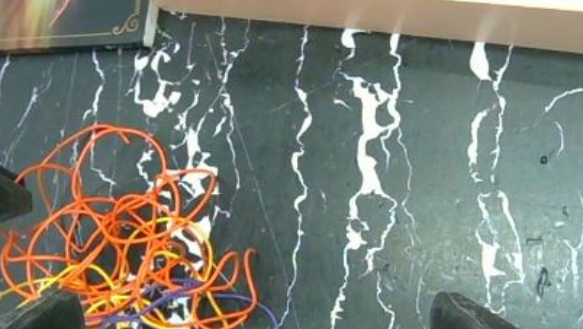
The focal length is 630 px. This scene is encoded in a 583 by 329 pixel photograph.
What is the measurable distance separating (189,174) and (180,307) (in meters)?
0.07

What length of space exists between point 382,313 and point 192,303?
104 millimetres

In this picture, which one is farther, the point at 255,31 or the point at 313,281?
the point at 255,31

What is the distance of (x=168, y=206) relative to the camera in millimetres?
354

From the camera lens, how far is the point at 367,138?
0.33m

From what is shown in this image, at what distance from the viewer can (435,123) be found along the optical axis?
0.32 meters

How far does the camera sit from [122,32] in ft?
1.26

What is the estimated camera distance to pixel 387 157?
12.62 inches

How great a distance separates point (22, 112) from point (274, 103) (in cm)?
17.3

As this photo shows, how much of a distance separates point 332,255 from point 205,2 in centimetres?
15.8

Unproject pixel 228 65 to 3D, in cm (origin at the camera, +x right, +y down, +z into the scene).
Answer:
(-3.6, -5.5, 36.5)

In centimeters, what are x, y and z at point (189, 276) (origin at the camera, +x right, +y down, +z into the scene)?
(-5.6, 6.1, 33.9)

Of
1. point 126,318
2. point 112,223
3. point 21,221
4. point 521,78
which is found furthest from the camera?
point 21,221

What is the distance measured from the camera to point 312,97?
1.124 ft

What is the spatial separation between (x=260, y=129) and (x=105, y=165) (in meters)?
0.10

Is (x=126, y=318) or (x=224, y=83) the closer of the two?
(x=126, y=318)

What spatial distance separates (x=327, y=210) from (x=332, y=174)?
0.02 meters

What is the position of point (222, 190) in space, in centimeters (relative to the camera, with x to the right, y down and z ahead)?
(-3.8, 1.5, 34.6)

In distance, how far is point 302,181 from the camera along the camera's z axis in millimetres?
332

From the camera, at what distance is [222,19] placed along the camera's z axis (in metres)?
0.37

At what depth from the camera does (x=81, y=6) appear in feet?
1.31

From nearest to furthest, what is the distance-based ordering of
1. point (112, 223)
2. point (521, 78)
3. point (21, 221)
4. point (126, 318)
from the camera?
1. point (521, 78)
2. point (126, 318)
3. point (112, 223)
4. point (21, 221)

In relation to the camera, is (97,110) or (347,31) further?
(97,110)
